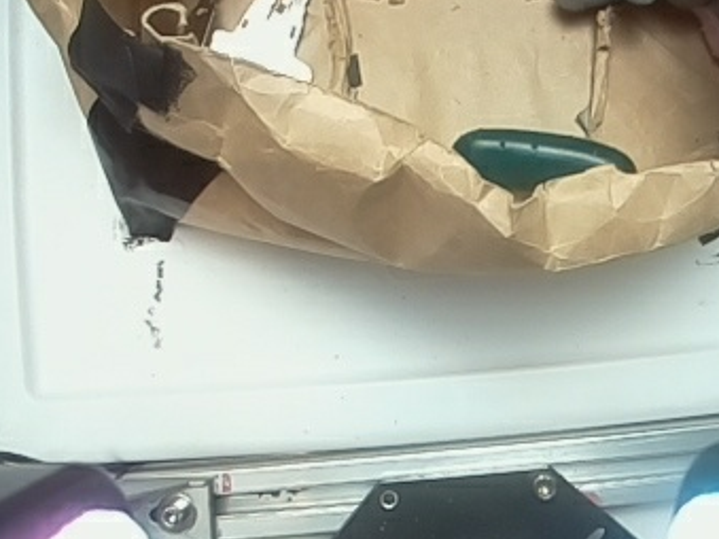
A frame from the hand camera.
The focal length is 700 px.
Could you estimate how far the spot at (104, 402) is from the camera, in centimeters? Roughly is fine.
30 centimeters.
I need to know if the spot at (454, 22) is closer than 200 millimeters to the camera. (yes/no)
No.
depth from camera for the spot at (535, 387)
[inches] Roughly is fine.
12 inches.
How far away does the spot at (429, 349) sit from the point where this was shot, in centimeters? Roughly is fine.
30 centimeters.
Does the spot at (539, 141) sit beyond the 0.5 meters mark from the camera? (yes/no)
No.
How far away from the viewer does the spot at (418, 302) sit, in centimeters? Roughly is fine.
30 centimeters.
